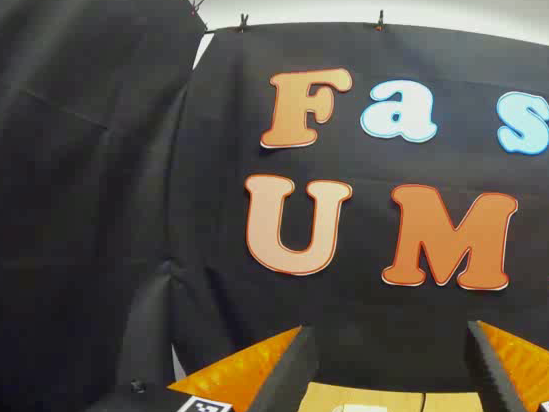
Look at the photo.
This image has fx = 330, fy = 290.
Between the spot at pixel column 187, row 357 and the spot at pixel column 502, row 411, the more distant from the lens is the spot at pixel column 187, row 357.
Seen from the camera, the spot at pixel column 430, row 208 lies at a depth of 31 inches.
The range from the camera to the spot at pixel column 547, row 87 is 26 inches.
